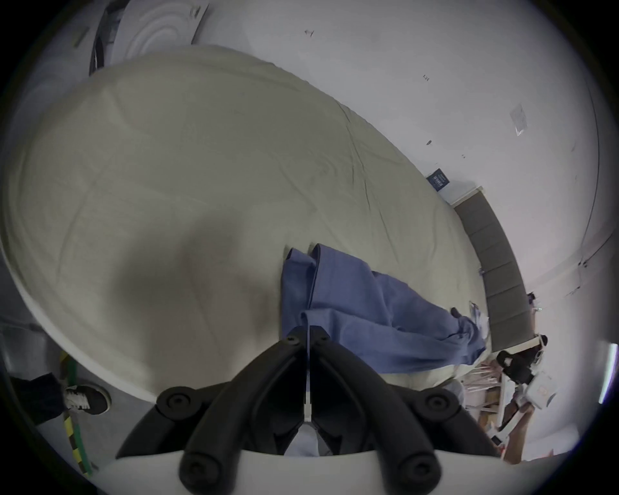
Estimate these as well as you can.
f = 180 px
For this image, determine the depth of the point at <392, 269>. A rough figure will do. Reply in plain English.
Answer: In this image, the depth of the point at <392, 269> is roughly 30 centimeters.
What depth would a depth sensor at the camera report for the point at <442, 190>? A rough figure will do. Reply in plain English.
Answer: The range from the camera to the point at <442, 190> is 117 centimeters.
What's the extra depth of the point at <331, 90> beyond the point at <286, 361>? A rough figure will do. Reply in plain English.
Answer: The depth of the point at <331, 90> exceeds that of the point at <286, 361> by 70 centimeters.
